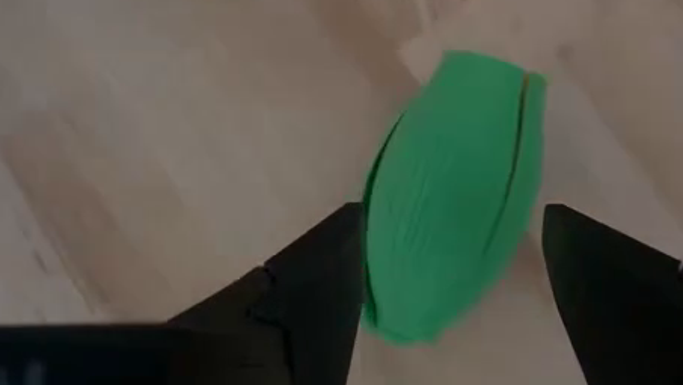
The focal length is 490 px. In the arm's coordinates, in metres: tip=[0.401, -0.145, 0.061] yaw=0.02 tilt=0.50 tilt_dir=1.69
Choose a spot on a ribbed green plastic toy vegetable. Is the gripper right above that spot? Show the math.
Ribbed green plastic toy vegetable: pixel (454, 178)
Going straight down, the gripper lands at: (453, 228)
Gap right in the image ≈ 0.000 m
Gap up in the image ≈ 0.014 m
Image right, in the arm's axes = (cos(yaw), sin(yaw)) = (cos(0.02), sin(0.02)) = (1.000, 0.020)
Image up, in the arm's axes = (-sin(yaw), cos(yaw)) = (-0.020, 1.000)
Move = gap right * image right + gap up * image up = 0.000 * (1.000, 0.020) + 0.014 * (-0.020, 1.000) = (0.000, 0.014) m
Target = tip + move = (0.401, -0.145) + (0.000, 0.014) = (0.401, -0.131) m
Distance to move = sqrt(0.000^2 + 0.014^2) = 0.014 m
Lined up (within 0.02 m)? 0.014 < 0.02, so yes
